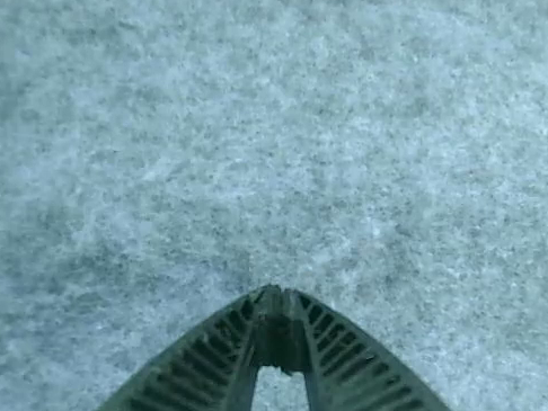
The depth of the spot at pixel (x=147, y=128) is 15.1 cm.
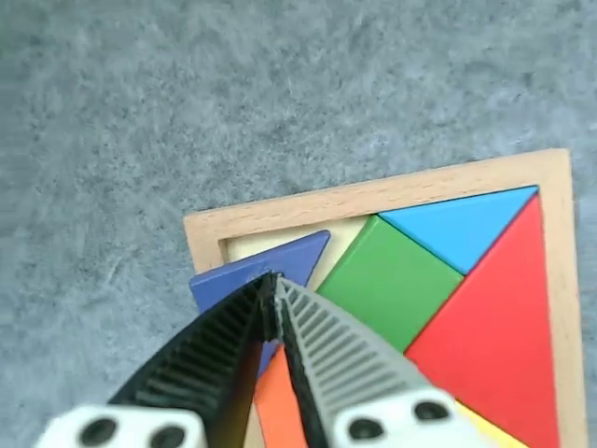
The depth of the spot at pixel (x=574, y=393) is 14.1 cm.
